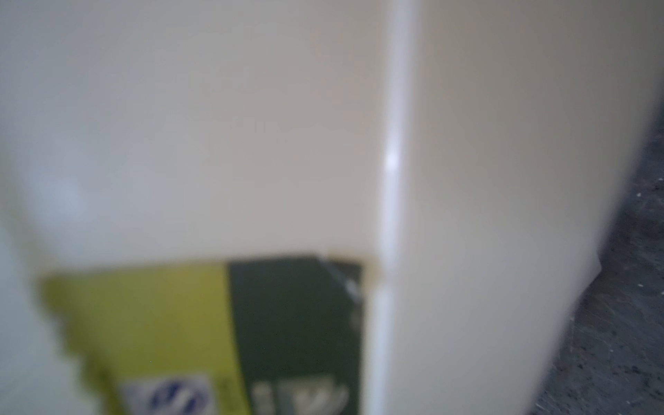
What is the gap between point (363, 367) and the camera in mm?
117

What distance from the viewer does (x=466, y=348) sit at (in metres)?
0.120

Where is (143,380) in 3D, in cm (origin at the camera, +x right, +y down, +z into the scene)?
(-8.8, 7.9, 11.3)

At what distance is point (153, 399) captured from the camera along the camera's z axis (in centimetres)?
6.3

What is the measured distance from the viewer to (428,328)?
0.113 m

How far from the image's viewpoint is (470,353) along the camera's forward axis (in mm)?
121

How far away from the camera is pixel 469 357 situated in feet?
0.399

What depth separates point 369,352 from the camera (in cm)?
11.2

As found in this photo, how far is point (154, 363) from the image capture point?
0.361ft

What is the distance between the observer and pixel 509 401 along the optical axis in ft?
0.606
